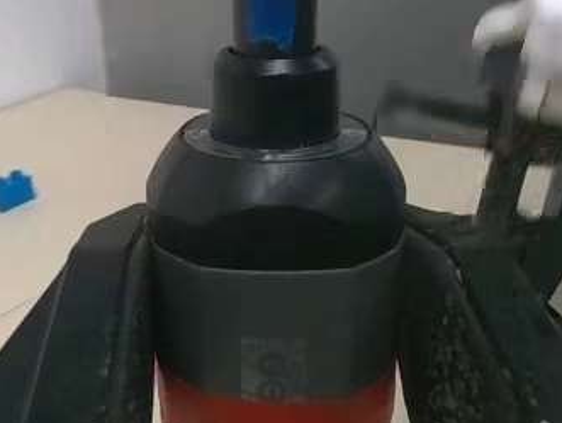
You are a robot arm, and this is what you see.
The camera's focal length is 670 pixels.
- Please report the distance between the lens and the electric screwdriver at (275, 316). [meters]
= 0.079
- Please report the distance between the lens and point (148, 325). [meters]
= 0.083
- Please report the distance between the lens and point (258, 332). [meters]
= 0.079
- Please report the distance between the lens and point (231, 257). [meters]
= 0.078
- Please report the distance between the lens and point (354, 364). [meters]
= 0.083
